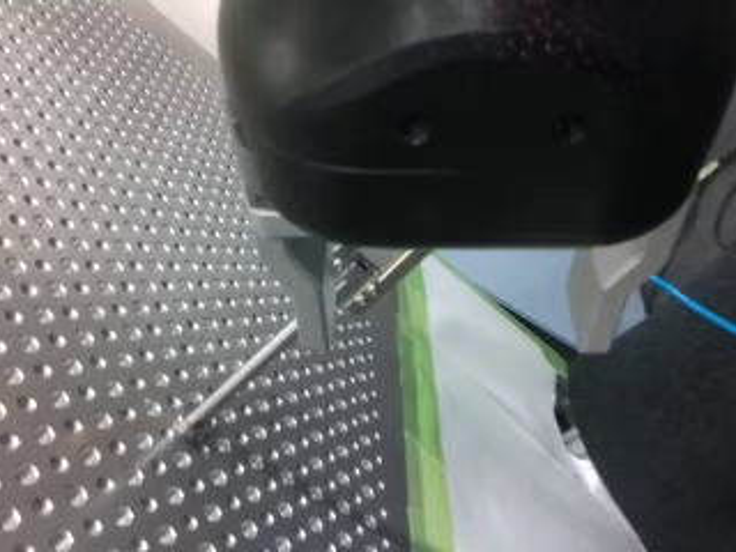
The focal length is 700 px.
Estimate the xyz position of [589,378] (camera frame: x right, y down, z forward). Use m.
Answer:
(0.279, 0.129, 0.865)

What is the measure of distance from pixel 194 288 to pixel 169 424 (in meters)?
0.11

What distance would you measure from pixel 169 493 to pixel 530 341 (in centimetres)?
63.5

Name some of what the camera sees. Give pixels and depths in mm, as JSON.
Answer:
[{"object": "clip", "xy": [362, 281], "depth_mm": 292}]

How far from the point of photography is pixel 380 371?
516mm

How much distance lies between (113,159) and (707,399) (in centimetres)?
62.7

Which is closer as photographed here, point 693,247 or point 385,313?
point 385,313

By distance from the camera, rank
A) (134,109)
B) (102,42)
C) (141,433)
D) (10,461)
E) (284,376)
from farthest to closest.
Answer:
1. (102,42)
2. (134,109)
3. (284,376)
4. (141,433)
5. (10,461)

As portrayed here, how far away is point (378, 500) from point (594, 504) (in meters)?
0.40

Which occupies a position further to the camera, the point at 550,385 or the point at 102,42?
the point at 550,385

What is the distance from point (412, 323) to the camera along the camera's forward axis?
0.62 meters

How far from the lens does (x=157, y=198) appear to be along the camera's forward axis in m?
0.45

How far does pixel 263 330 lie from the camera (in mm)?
440

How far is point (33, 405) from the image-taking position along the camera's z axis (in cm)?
28.7

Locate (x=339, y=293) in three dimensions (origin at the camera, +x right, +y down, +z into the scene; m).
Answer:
(-0.012, 0.007, 0.295)

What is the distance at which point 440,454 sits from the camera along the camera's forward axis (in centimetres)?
49.8

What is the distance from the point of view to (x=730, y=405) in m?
0.71

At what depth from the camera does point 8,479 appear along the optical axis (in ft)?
0.85
